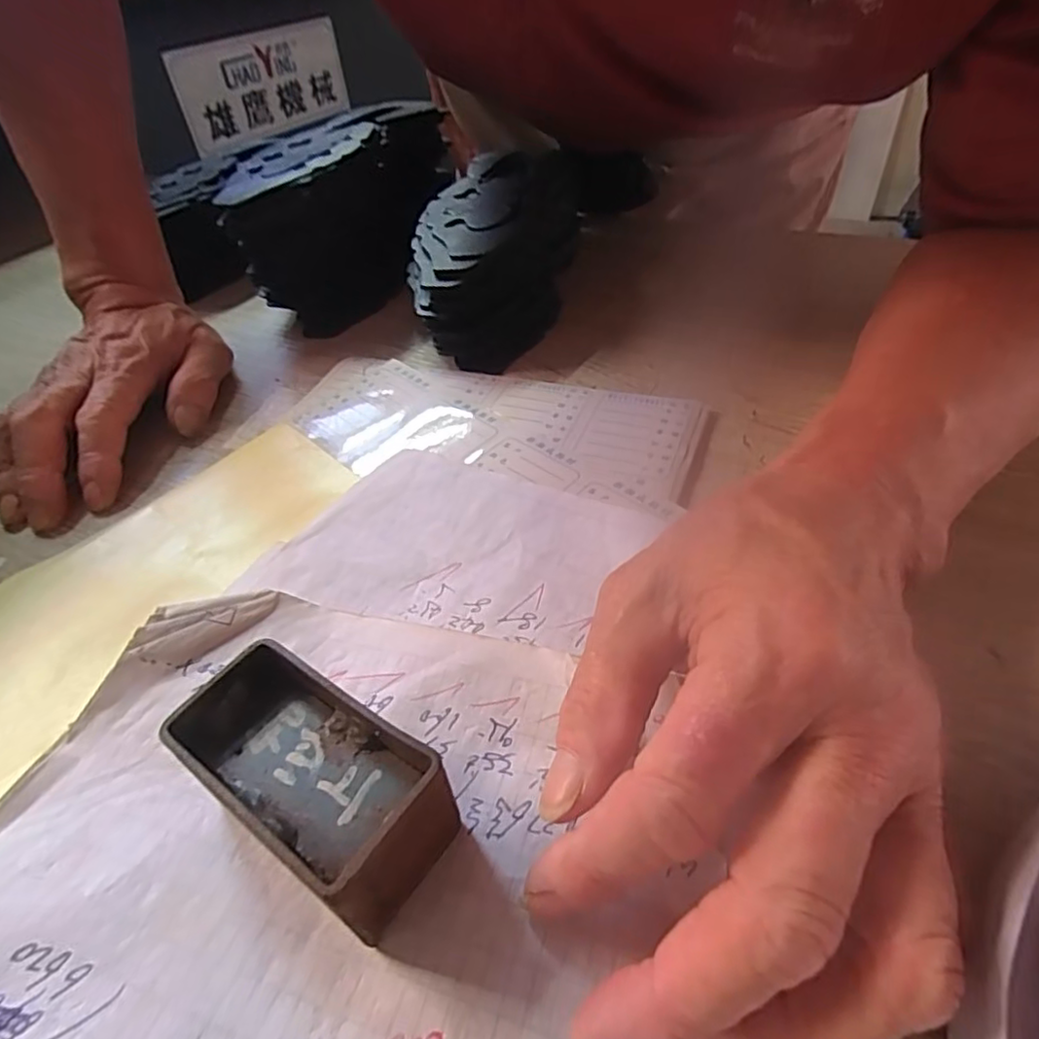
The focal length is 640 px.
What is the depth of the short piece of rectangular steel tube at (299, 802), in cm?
16.4
